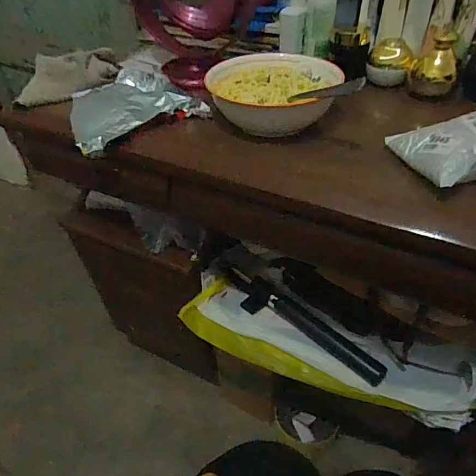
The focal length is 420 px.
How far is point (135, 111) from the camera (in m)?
0.612
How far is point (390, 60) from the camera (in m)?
0.621
